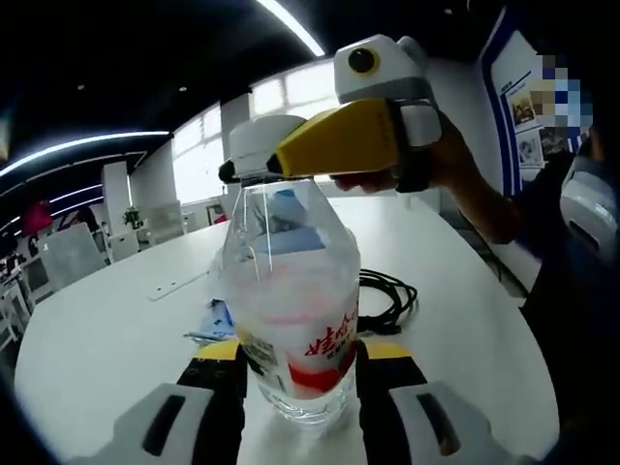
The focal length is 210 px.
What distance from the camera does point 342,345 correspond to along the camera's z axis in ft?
0.253

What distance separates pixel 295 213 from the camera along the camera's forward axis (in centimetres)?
6.6

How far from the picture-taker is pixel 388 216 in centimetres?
79.1

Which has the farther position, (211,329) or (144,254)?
(144,254)

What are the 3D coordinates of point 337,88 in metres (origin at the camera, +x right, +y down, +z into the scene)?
(0.025, -0.133, 0.135)

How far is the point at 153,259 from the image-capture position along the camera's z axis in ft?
1.872

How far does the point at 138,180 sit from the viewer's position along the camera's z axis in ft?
14.597

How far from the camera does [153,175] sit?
4064mm

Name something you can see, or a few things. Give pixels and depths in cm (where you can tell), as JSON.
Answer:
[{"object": "clear plastic bottle", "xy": [295, 310]}, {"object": "white table", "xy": [98, 330]}, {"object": "black cable", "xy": [387, 295]}, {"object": "white strip", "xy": [175, 286], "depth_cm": 35.2}]

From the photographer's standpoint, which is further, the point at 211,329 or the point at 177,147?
the point at 177,147

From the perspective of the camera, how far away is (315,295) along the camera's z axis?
0.065 metres

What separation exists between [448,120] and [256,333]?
7.78 inches

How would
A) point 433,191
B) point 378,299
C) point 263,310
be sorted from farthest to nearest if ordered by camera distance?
point 433,191
point 378,299
point 263,310

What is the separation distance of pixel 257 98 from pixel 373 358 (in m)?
3.524

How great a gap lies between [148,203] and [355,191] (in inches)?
215.97

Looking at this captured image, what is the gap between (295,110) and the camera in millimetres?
2396

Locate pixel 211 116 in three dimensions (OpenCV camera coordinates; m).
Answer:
(-1.808, -2.430, 2.980)

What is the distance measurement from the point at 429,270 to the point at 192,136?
460.1cm
